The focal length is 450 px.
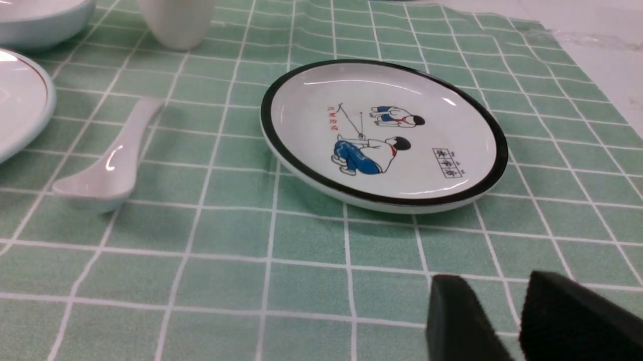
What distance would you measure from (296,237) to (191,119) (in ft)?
0.478

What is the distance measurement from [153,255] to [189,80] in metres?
0.195

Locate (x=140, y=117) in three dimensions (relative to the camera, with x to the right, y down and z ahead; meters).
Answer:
(-0.143, -0.054, 0.346)

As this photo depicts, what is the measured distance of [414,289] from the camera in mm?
274

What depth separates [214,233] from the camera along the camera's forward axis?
0.929 ft

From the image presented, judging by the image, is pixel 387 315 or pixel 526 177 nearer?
pixel 387 315

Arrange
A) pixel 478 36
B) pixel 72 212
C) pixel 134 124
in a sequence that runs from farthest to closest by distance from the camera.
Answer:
pixel 478 36, pixel 134 124, pixel 72 212

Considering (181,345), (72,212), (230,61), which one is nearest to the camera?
(181,345)

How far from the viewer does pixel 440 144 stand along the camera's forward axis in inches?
14.86

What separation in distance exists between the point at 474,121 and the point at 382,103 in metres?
0.082

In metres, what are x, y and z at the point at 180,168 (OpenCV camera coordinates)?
(-0.106, -0.014, 0.322)

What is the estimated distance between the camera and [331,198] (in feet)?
1.050

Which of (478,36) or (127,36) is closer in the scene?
(127,36)

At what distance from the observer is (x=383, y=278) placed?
0.276 meters

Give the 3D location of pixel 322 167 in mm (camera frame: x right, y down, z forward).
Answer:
(-6, -16, 335)

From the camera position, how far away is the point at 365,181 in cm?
33.0

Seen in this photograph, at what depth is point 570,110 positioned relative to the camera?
462mm

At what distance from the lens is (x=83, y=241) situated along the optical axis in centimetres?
26.5

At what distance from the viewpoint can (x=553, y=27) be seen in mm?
620

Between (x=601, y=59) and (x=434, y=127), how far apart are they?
0.314 metres

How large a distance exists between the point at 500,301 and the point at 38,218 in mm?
282

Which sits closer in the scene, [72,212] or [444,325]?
[444,325]

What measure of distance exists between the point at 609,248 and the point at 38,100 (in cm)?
42.1
